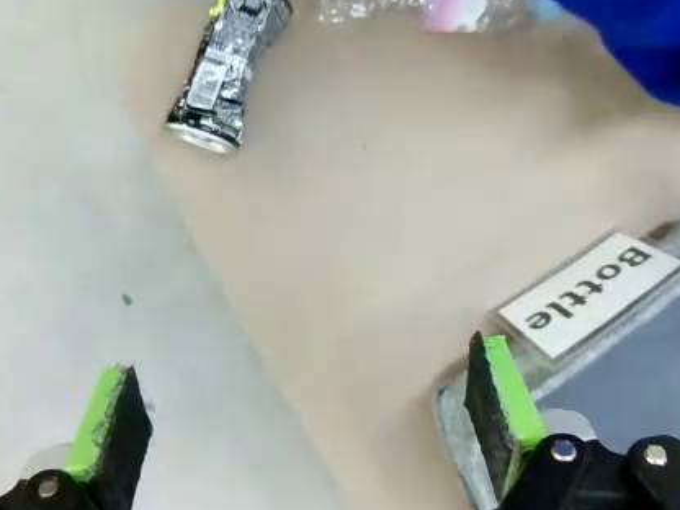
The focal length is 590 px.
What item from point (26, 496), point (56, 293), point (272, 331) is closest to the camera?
point (26, 496)

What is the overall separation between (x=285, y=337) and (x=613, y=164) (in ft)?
0.888

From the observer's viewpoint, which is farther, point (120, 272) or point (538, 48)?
point (120, 272)

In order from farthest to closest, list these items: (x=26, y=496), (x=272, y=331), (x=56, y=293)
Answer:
(x=56, y=293), (x=272, y=331), (x=26, y=496)

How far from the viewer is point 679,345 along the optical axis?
0.412m

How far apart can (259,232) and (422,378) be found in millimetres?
150

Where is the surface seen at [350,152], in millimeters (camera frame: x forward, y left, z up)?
(395, -8, 68)

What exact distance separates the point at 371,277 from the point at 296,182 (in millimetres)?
81

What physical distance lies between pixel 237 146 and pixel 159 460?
112.0cm

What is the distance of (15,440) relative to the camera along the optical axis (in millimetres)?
1244

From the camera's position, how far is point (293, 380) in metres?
0.396

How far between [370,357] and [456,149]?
153 mm

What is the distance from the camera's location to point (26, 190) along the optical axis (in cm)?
122.1

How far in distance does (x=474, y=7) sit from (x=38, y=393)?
128.8 centimetres

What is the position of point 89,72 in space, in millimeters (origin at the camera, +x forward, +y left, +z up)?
(1223, 570, 415)

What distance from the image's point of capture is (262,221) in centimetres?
39.2

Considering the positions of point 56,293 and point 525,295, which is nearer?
point 525,295

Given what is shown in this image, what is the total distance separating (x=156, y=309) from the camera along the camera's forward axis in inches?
49.42

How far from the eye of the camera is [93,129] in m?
1.229

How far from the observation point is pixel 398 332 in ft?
1.313

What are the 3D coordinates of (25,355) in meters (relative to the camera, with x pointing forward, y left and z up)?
(1.236, 0.727, -0.247)

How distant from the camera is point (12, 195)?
1219 mm

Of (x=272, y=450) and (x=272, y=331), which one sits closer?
(x=272, y=331)
